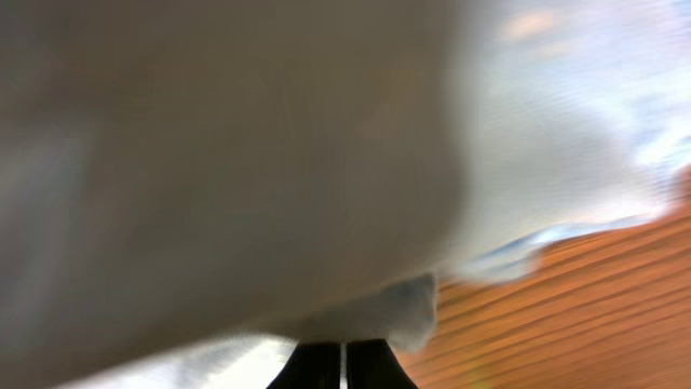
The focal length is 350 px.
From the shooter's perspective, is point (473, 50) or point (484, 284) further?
point (484, 284)

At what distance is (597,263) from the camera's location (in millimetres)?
115

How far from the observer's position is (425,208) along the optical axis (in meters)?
0.099

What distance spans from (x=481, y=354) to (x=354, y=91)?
111mm

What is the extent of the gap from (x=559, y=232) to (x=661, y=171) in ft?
0.102

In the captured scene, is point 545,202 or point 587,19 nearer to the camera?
point 587,19

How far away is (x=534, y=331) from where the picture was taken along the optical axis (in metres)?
0.130

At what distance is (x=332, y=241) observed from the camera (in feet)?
0.323

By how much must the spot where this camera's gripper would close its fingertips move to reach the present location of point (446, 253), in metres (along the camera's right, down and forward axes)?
(0.031, -0.017, 0.008)

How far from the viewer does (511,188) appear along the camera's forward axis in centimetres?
9.9

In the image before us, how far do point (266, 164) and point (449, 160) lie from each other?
0.162 ft

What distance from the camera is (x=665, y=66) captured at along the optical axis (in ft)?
0.261

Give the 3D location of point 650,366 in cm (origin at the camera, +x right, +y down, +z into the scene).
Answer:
(14.7, 8.3, 16.5)

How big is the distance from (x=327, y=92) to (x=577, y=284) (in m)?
0.106

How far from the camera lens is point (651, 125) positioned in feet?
0.292

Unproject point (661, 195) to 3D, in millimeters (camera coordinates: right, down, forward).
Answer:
(94, 1, 102)

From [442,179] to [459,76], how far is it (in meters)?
0.028

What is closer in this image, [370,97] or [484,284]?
[370,97]

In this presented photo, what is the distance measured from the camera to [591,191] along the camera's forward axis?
99 mm

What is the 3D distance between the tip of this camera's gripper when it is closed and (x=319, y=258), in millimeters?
18

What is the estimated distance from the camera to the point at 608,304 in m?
0.129

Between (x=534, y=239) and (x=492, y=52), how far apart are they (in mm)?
56

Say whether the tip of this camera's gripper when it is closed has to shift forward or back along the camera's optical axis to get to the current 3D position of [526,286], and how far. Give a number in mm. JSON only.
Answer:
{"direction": "forward", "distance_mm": 20}

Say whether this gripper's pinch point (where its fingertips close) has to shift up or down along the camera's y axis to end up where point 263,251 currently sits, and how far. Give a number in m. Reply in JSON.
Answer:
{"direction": "up", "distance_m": 0.019}

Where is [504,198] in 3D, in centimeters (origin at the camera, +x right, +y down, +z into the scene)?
(4.6, 0.2, 10.0)
